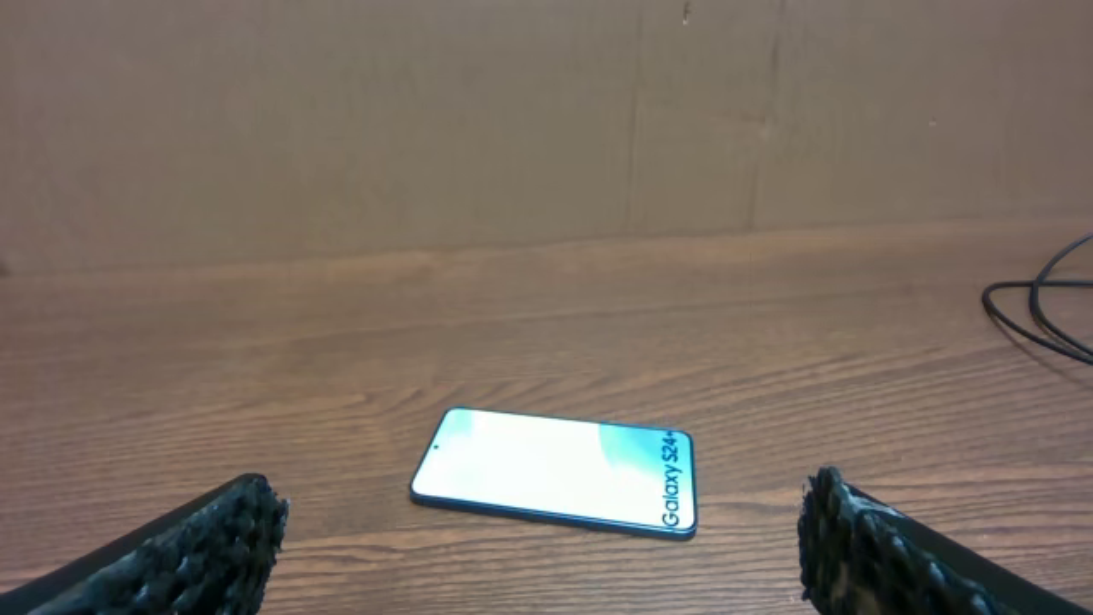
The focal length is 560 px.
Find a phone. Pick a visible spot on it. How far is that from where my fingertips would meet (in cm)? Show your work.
Where the fingertips would meet: at (542, 505), depth ≈ 9.5 cm
Phone: at (525, 467), depth ≈ 31.6 cm
Ahead = object depth − fingertip depth = 31.6 − 9.5 = 22.1 cm
Right of the fingertips ≈ -1.2 cm
Down from the fingertips ≈ 5.7 cm
Distance = √(ahead² + right² + down²) = √(22.1² + (-1.2)² + 5.7²) = 22.9 cm
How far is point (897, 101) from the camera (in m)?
0.594
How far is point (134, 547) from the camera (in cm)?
6.6
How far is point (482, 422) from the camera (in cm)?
34.6
